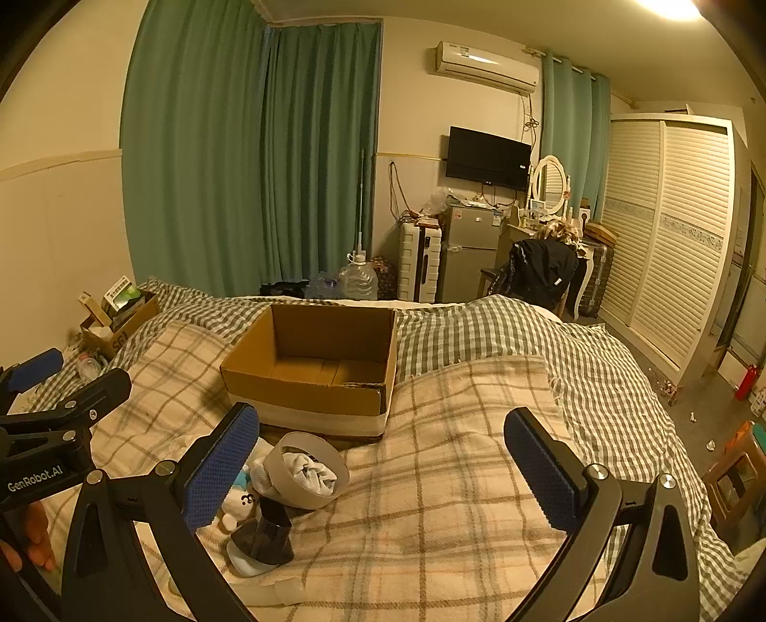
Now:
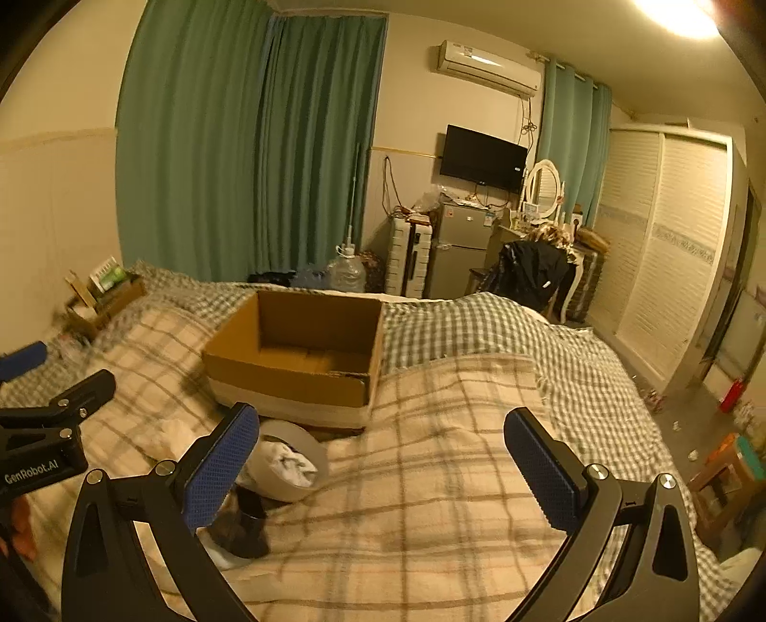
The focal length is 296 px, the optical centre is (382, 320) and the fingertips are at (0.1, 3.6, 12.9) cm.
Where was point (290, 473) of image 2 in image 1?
[311, 482]
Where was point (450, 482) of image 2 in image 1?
[465, 485]
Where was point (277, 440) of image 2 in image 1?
[299, 451]
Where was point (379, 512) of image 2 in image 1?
[398, 517]
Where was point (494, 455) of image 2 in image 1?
[508, 458]
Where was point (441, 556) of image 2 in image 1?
[457, 556]
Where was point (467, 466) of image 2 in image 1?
[482, 469]
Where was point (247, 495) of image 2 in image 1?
[270, 505]
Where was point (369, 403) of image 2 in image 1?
[386, 411]
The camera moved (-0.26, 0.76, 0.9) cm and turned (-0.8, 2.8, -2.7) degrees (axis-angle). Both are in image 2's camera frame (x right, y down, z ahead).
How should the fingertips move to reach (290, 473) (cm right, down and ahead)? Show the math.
In image 1: (311, 482)
Lens distortion: too large to triangulate
Depth by eye: about 24.2 cm
Right of the camera: about -8.7 cm
Down from the camera: about 14.4 cm
From the fingertips = (right, down, depth) - fingertips = (-8.7, 14.4, 24.2) - (0.1, 3.6, 12.9) = (-8.8, 10.8, 11.3) cm
Between the fingers? no
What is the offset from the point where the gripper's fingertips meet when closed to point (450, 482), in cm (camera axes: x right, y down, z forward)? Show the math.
In image 1: (465, 485)
Lens distortion: too large to triangulate
Depth by eye: about 23.5 cm
Right of the camera: about 6.1 cm
Down from the camera: about 14.7 cm
From the fingertips = (right, down, depth) - fingertips = (6.1, 14.7, 23.5) - (0.1, 3.6, 12.9) = (6.0, 11.1, 10.6) cm
Between the fingers? no
